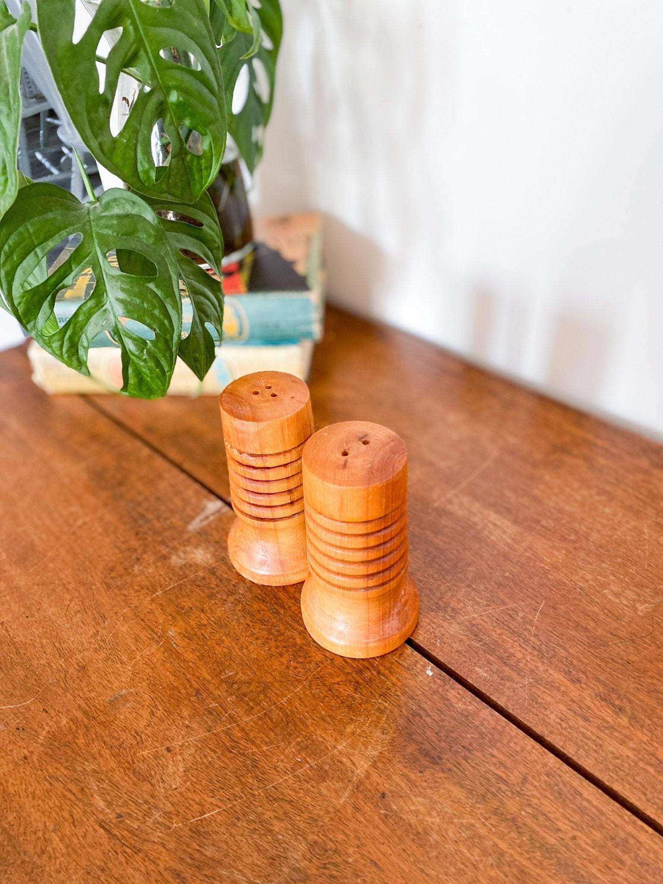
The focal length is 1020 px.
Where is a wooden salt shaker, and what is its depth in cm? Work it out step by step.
Pixel: (358, 541)
Endpoints: (353, 421), (361, 656)
Apparent size = √((361 - 353)² + (656 - 421)²) = 235 px
Real size ≈ 9.9 cm
Depth = focal length × real size / apparent size = 1020 × 9.9 / 235 = 43.0 cm
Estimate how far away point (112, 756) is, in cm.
42.9
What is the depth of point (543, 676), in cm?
44.7
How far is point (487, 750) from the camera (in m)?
0.421
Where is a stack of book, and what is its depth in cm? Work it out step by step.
Pixel: (248, 318)
Endpoints: (39, 384), (323, 279)
Apparent size = √((323 - 39)² + (384 - 279)²) = 303 px
Real size ≈ 18.8 cm
Depth = focal length × real size / apparent size = 1020 × 18.8 / 303 = 63.3 cm
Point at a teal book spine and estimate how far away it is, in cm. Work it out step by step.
Pixel: (243, 317)
Endpoints: (58, 320), (320, 317)
Apparent size = √((320 - 58)² + (320 - 317)²) = 262 px
Real size ≈ 16.1 cm
Depth = focal length × real size / apparent size = 1020 × 16.1 / 262 = 62.7 cm
